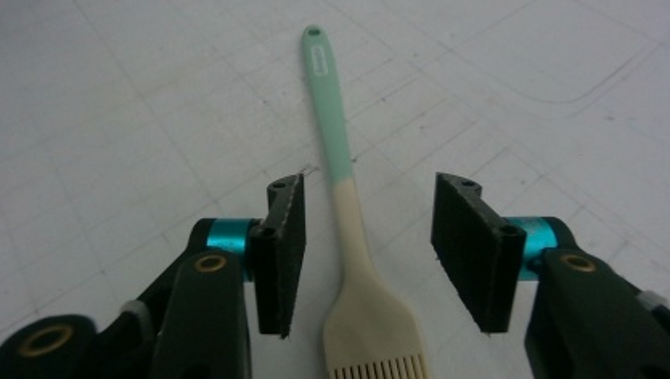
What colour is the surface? White with faint grey lines
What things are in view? A two-tone basting brush and two black gripper fingers are in view over a marked surface.
What's the z-distance of the spot at 296,79 from the camera? Round it. Roughly 18 cm.
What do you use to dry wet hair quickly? A hair dryer
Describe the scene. A green and cream basting brush lies on a pale surface covered in faint lines and scuffs. Two black gripper fingers with shiny blue parts reach in from the left and right, on either side of the brush.
